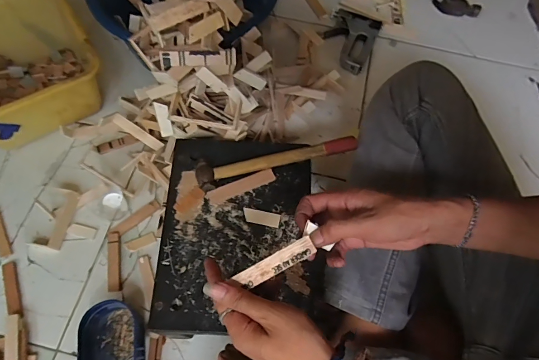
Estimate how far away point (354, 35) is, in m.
0.791
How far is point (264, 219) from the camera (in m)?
0.488
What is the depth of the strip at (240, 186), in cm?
50.7
